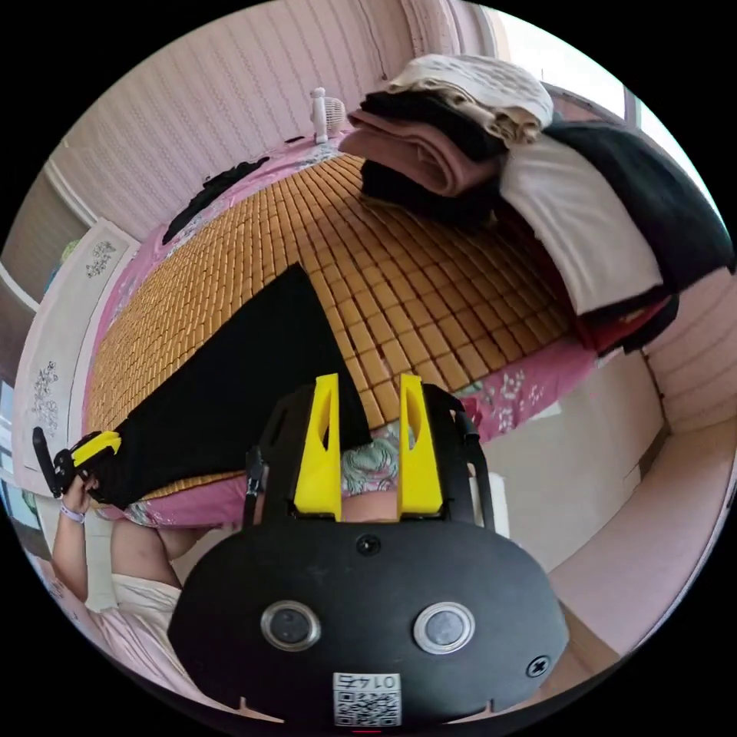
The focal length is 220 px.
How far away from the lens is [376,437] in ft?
0.756

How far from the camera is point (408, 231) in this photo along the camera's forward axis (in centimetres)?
31.5

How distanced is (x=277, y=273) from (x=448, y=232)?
0.996 feet

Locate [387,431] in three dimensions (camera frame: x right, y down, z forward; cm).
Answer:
(1.9, 6.0, 23.0)

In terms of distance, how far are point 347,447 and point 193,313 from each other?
45.2 cm

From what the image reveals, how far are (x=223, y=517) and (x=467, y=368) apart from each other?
42.4 cm

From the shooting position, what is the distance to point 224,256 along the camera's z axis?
0.425m

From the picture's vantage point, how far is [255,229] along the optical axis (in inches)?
16.83

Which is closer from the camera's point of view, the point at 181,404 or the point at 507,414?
the point at 507,414

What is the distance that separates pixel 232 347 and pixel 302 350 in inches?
5.32

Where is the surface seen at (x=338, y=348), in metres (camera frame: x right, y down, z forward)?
(-0.039, -0.036, 0.266)

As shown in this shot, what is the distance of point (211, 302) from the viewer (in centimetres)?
37.1

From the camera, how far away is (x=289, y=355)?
275 mm

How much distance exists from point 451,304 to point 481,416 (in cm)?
14.4

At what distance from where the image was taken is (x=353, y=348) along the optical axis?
263 mm

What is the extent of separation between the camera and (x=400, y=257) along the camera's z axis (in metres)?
0.297

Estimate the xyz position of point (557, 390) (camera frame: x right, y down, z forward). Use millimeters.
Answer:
(258, 19, 227)

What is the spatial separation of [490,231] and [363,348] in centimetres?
30.3

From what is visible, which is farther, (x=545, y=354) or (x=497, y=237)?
(x=497, y=237)

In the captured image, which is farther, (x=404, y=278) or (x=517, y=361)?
(x=404, y=278)

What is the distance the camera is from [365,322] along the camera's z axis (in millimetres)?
272
